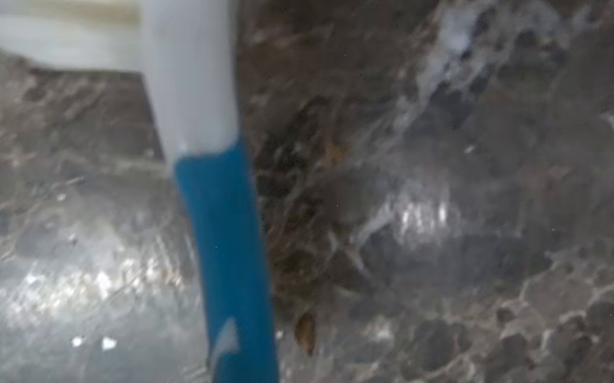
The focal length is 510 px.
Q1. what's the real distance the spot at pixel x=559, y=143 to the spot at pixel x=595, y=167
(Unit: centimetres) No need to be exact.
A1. The spot at pixel x=559, y=143 and the spot at pixel x=595, y=167 sit about 1 centimetre from each other.

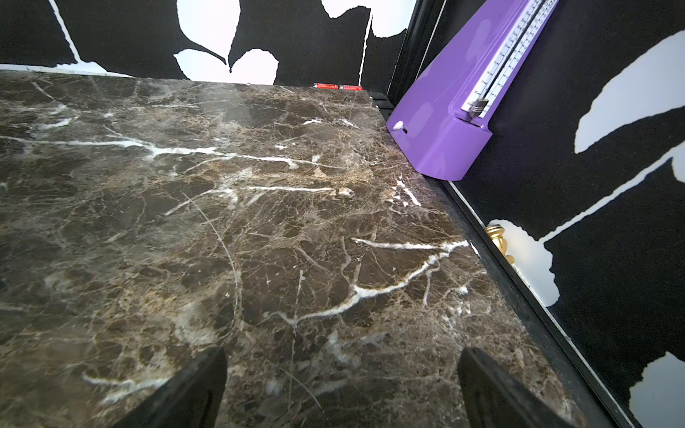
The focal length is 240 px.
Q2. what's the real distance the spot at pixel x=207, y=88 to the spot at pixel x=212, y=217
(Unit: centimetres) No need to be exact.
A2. The spot at pixel x=207, y=88 and the spot at pixel x=212, y=217 sit about 21 centimetres from each other.

